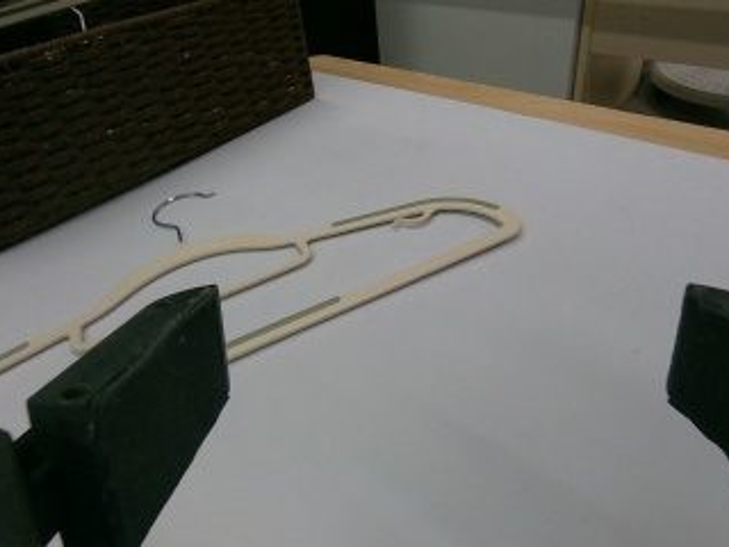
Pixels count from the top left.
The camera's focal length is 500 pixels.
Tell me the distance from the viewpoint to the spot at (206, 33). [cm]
It's about 44.2 cm away.
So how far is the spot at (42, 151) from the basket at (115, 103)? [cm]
Close to 6.5 cm.
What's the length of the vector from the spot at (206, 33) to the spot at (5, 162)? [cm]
Roughly 19.0 cm.
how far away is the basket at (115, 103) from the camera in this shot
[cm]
Close to 41.2 cm.
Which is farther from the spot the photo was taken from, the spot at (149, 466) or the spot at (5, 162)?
I think the spot at (5, 162).
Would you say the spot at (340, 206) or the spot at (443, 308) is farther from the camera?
The farther one is the spot at (340, 206).
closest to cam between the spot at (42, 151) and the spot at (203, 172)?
That would be the spot at (42, 151).
